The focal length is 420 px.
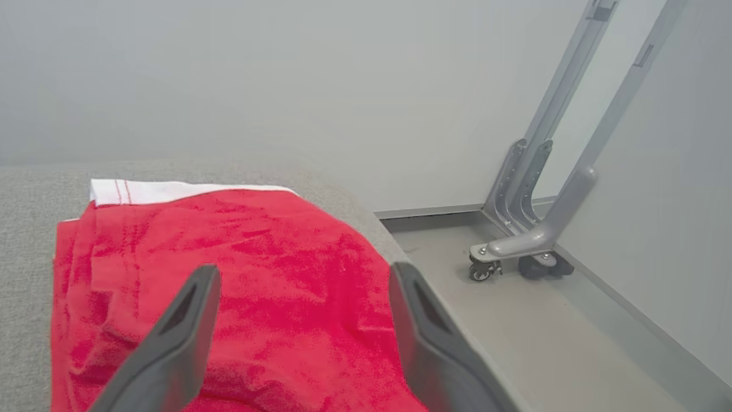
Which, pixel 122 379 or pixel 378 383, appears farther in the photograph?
pixel 378 383

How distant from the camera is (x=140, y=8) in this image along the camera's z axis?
19.58 inches

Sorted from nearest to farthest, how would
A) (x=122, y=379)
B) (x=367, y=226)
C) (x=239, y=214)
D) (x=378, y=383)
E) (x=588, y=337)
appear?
(x=122, y=379) → (x=378, y=383) → (x=239, y=214) → (x=367, y=226) → (x=588, y=337)

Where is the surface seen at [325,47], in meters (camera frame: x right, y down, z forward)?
(-0.062, -0.231, 0.634)

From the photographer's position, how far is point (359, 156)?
774 millimetres

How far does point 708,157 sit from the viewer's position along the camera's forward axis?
25.21 inches

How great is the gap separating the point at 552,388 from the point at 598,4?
627mm

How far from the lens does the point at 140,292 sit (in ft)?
0.432

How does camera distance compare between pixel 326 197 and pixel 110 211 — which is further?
pixel 326 197

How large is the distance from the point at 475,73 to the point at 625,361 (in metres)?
0.522

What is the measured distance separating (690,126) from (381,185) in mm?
461

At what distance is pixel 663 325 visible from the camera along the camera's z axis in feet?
2.219

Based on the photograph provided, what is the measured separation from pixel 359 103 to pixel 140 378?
675 mm

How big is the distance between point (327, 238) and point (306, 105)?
0.505m

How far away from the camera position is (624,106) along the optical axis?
29.19 inches

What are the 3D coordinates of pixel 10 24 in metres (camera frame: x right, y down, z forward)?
(-0.410, -0.215, 0.441)

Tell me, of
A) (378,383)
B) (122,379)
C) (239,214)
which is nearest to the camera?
(122,379)

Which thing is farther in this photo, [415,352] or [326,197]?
[326,197]

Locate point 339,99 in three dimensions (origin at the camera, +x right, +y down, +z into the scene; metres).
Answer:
(-0.046, -0.170, 0.691)

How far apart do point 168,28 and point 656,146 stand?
715 millimetres

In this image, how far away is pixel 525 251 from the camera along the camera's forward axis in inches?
32.38

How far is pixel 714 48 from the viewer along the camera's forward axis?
0.633m

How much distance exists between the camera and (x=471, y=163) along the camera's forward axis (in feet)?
2.980
